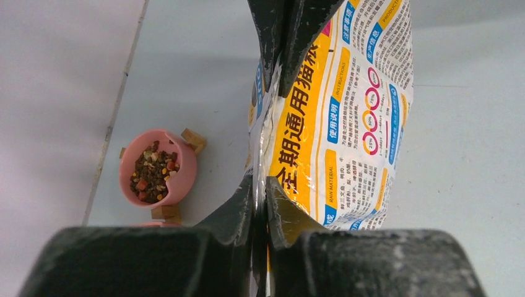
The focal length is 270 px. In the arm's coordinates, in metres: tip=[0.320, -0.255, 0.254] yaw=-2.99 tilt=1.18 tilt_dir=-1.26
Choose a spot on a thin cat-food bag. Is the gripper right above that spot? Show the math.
Thin cat-food bag: at (327, 131)
Where the gripper would land: (326, 208)
Gap right in the picture: about 0.033 m
Gap up in the picture: about 0.040 m
Picture right, in the arm's axes = (cos(yaw), sin(yaw)) = (cos(-2.99), sin(-2.99)) = (-0.989, -0.151)
Picture up, in the arm's axes = (-sin(yaw), cos(yaw)) = (0.151, -0.989)
Move = gap right * picture right + gap up * picture up = 0.033 * (-0.989, -0.151) + 0.040 * (0.151, -0.989) = (-0.027, -0.045) m
New position = tip + move = (0.320, -0.255) + (-0.027, -0.045) = (0.293, -0.300) m
Length of the move = sqrt((-0.027)^2 + (-0.045)^2) = 0.052 m
Lined up (within 0.02 m)? 0.052 >= 0.02, so no
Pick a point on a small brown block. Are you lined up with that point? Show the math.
Small brown block: at (197, 142)
Where the gripper would land: (326, 208)
Gap right in the picture: about -0.196 m
Gap up in the picture: about 0.110 m
Picture right, in the arm's axes = (cos(yaw), sin(yaw)) = (cos(-2.99), sin(-2.99)) = (-0.989, -0.151)
Picture up, in the arm's axes = (-sin(yaw), cos(yaw)) = (0.151, -0.989)
Move = gap right * picture right + gap up * picture up = -0.196 * (-0.989, -0.151) + 0.110 * (0.151, -0.989) = (0.210, -0.079) m
New position = tip + move = (0.320, -0.255) + (0.210, -0.079) = (0.530, -0.334) m
Length of the move = sqrt(0.210^2 + (-0.079)^2) = 0.224 m
Lined up (within 0.02 m)? 0.224 >= 0.02, so no
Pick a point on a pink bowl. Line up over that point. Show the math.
Pink bowl: at (179, 184)
Where the gripper would land: (326, 208)
Gap right in the picture: about -0.208 m
Gap up in the picture: about 0.038 m
Picture right, in the arm's axes = (cos(yaw), sin(yaw)) = (cos(-2.99), sin(-2.99)) = (-0.989, -0.151)
Picture up, in the arm's axes = (-sin(yaw), cos(yaw)) = (0.151, -0.989)
Move = gap right * picture right + gap up * picture up = -0.208 * (-0.989, -0.151) + 0.038 * (0.151, -0.989) = (0.211, -0.006) m
New position = tip + move = (0.320, -0.255) + (0.211, -0.006) = (0.531, -0.261) m
Length of the move = sqrt(0.211^2 + (-0.006)^2) = 0.211 m
Lined up before the move (within 0.02 m)? 0.211 >= 0.02, so no
